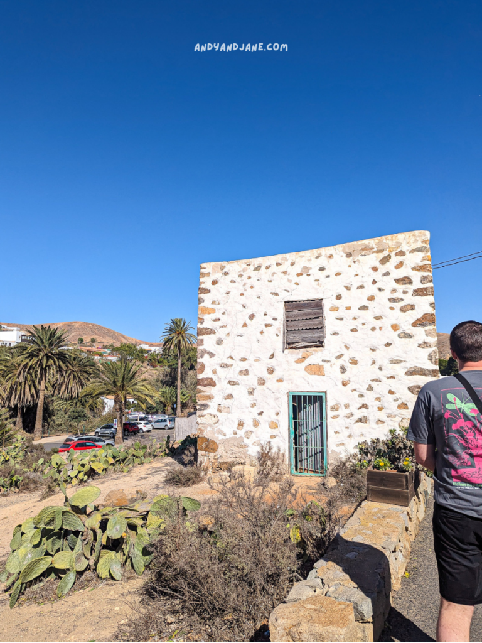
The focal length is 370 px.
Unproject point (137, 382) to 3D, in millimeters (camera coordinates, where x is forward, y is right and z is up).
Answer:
(20562, -5706, -3361)

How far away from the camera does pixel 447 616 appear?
1.72 meters

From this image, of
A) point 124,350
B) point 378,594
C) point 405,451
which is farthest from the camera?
point 124,350

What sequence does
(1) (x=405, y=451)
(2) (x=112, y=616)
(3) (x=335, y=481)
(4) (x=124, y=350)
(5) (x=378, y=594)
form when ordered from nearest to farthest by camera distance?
(5) (x=378, y=594) < (2) (x=112, y=616) < (1) (x=405, y=451) < (3) (x=335, y=481) < (4) (x=124, y=350)

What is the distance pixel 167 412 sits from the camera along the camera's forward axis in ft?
119

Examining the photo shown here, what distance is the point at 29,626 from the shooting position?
3008 millimetres

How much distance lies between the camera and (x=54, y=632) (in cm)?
288

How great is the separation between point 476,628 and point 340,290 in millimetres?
4973

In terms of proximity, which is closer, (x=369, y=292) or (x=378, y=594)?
(x=378, y=594)

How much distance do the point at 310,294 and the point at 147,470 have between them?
5310 mm

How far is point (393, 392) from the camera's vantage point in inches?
240

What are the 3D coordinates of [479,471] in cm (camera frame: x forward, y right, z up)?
(174, 111, -69)

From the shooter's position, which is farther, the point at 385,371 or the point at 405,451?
the point at 385,371

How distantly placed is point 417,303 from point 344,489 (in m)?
3.14

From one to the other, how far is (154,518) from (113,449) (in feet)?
18.2

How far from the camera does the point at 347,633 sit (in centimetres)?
193

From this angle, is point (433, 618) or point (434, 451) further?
point (433, 618)

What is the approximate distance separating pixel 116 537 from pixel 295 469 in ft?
12.9

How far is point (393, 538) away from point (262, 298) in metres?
4.79

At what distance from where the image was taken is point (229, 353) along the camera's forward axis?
24.1 feet

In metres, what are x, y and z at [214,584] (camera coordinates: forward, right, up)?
(2.61, -0.18, -1.83)

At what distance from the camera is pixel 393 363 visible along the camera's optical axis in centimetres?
616

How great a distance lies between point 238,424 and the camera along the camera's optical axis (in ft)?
23.3
